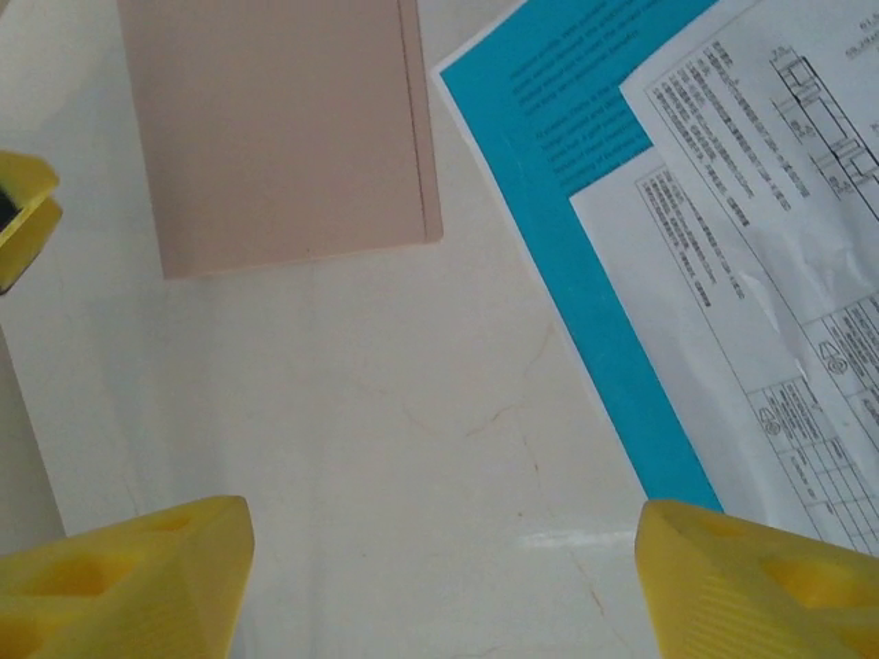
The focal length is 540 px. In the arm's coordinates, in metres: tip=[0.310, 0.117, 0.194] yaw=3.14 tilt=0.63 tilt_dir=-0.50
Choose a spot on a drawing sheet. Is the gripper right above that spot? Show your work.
Drawing sheet: pixel (734, 236)
Spot straight below the gripper: (657, 344)
Offset right in the image ≈ 0.027 m
Offset up in the image ≈ 0.048 m
Image right, in the arm's axes = (cos(yaw), sin(yaw)) = (cos(3.14), sin(3.14)) = (-1.000, 0.002)
Image up, in the arm's axes = (-sin(yaw), cos(yaw)) = (-0.002, -1.000)
Move = offset right · image right + offset up · image up = 0.027 · (-1.000, 0.002) + 0.048 · (-0.002, -1.000) = (-0.027, -0.048) m
Goal = tip + move = (0.310, 0.117) + (-0.027, -0.048) = (0.283, 0.069) m
Length of the move = √((-0.027)² + (-0.048)²) = 0.055 m
Lined up (within 0.02 m)? 0.055 ≥ 0.02, so no
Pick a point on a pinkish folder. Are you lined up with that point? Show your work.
Pinkish folder: pixel (282, 109)
Spot straight below the gripper: (657, 344)
Offset right in the image ≈ -0.233 m
Offset up in the image ≈ 0.127 m
Image right, in the arm's axes = (cos(yaw), sin(yaw)) = (cos(3.14), sin(3.14)) = (-1.000, 0.002)
Image up, in the arm's axes = (-sin(yaw), cos(yaw)) = (-0.002, -1.000)
Move = offset right · image right + offset up · image up = -0.233 · (-1.000, 0.002) + 0.127 · (-0.002, -1.000) = (0.233, -0.127) m
Goal = tip + move = (0.310, 0.117) + (0.233, -0.127) = (0.543, -0.010) m
Length of the move = √(0.233² + (-0.127)²) = 0.265 m
Lined up (within 0.02 m)? 0.265 ≥ 0.02, so no
